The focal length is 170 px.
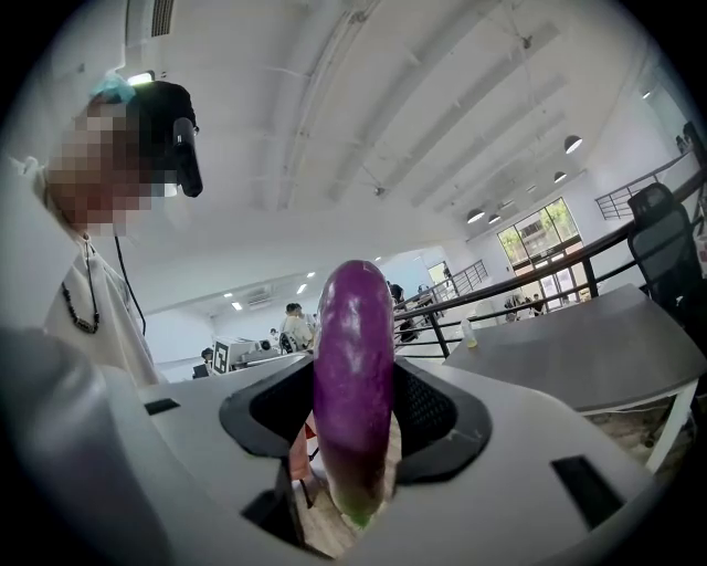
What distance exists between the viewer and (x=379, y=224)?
3.94 m

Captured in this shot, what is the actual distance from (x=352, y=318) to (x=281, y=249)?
279.9 cm

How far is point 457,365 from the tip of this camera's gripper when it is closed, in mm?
1036

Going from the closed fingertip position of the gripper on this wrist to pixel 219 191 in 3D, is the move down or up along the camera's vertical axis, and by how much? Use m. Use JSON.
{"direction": "up", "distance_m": 1.329}

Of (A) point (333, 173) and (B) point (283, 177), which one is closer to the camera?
(B) point (283, 177)

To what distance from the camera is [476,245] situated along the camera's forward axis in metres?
6.42

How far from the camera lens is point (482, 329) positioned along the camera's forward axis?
1.07 metres

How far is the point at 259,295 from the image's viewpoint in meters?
6.19

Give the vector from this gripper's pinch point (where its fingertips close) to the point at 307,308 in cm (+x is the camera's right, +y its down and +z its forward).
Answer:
(-192.3, 125.7, 653.5)

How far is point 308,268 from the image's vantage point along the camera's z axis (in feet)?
8.92

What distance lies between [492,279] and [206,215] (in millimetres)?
9353

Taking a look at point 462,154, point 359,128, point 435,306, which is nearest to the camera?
point 435,306

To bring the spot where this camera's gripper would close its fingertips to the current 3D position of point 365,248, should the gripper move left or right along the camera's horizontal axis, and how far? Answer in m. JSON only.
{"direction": "right", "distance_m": 0.229}

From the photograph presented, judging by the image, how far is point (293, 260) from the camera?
8.590 feet

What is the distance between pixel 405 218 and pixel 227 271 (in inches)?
176.92

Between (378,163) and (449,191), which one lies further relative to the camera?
(449,191)

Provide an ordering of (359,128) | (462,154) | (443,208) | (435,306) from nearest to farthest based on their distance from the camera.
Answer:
(435,306)
(359,128)
(462,154)
(443,208)

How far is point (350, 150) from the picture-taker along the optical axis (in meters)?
2.42

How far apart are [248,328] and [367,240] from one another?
18.232ft

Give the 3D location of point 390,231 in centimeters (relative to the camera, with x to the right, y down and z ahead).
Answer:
(90.7, -115.3, 408.6)

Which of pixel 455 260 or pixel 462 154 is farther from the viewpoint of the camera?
pixel 455 260

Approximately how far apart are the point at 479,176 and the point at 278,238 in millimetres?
5875

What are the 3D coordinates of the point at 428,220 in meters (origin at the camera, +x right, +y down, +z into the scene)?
(2.470, -1.904, 5.190)

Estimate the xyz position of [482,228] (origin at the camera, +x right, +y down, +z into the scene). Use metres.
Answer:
(5.502, -2.107, 6.022)

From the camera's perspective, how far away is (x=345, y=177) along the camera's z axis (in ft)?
9.56

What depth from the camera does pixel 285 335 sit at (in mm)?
2003

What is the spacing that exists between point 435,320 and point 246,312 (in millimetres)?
6616
